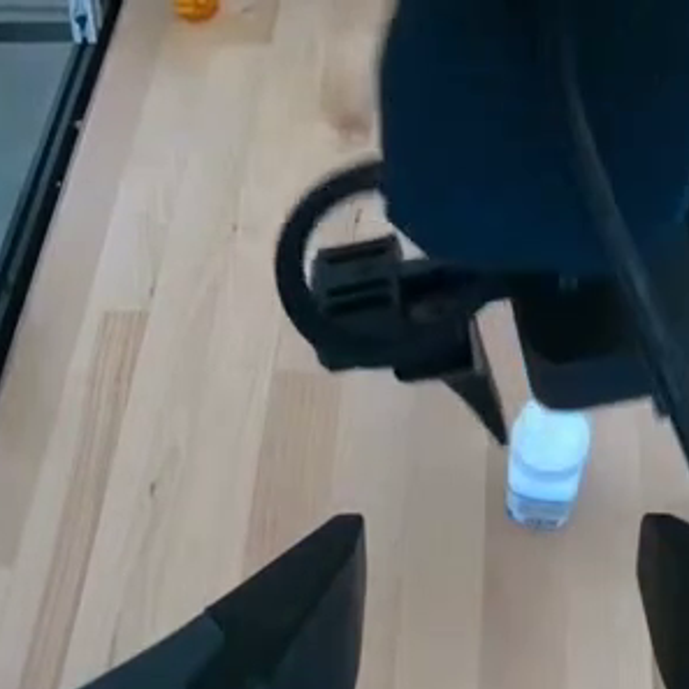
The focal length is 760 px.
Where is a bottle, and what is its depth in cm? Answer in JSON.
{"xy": [550, 432], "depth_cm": 37.6}
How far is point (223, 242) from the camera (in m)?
0.544
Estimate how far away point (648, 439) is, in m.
0.462
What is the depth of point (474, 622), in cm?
42.4
